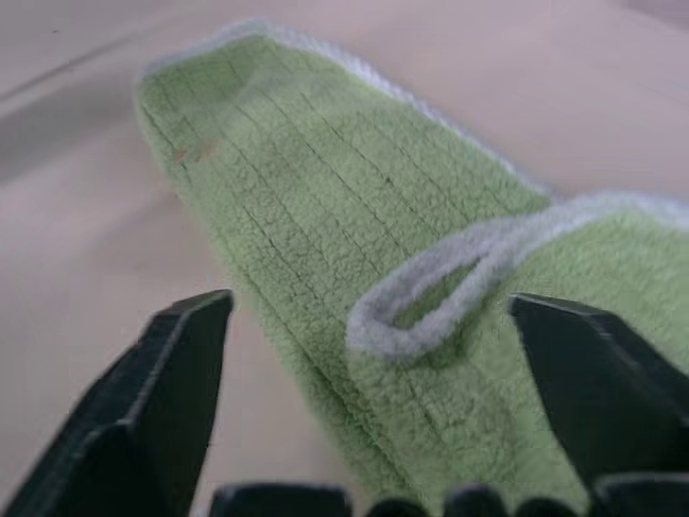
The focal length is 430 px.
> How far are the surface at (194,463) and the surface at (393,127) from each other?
approx. 147 mm
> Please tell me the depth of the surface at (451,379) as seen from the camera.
approx. 107 mm
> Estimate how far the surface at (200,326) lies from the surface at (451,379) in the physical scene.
approx. 63 mm
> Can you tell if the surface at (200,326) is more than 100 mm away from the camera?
nope
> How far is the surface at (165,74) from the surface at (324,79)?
approx. 81 mm
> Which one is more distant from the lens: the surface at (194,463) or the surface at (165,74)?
the surface at (165,74)
